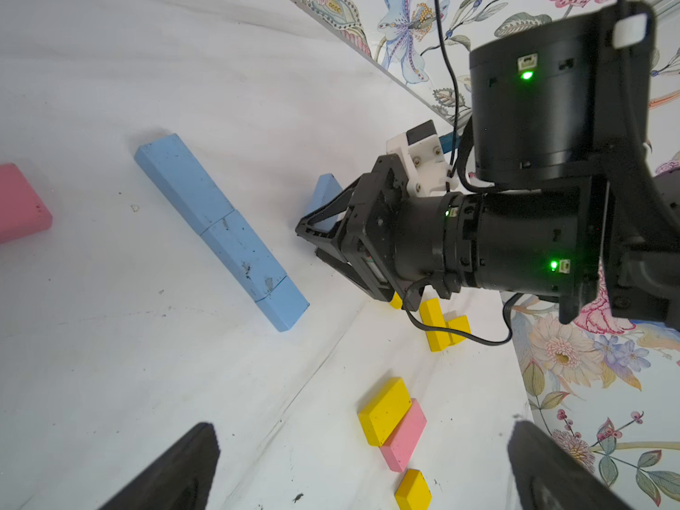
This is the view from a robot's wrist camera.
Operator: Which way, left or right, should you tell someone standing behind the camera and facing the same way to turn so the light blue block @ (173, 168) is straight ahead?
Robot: left
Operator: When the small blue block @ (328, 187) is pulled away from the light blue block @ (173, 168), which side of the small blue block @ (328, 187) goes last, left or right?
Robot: left
